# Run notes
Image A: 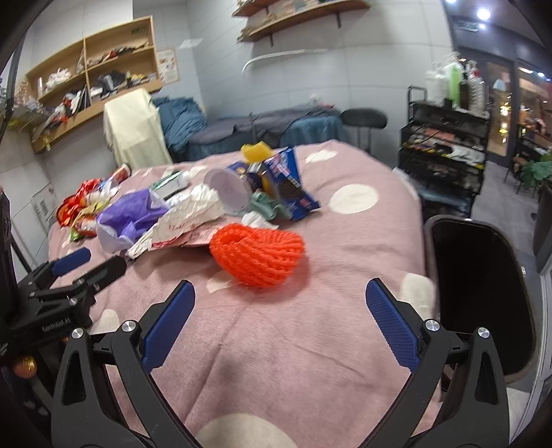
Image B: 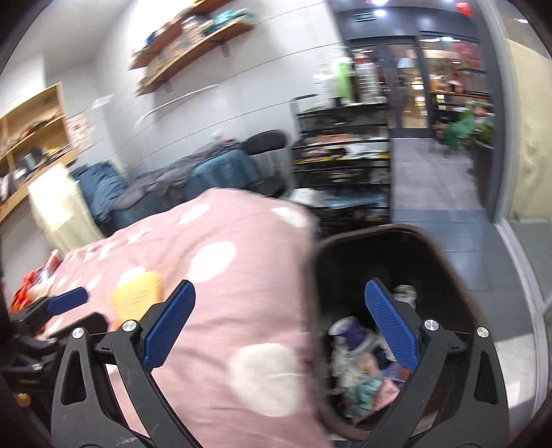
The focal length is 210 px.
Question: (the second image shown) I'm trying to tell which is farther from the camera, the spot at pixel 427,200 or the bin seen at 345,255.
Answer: the spot at pixel 427,200

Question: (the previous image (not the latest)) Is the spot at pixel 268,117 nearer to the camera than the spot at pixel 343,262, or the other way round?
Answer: the spot at pixel 343,262

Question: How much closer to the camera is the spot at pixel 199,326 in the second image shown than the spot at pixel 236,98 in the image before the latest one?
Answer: 1895 mm

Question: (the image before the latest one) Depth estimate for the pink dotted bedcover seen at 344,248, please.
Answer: 200 mm

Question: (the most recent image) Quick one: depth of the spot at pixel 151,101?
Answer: 1528 mm

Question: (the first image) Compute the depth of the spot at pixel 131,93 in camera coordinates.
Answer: 1196 mm

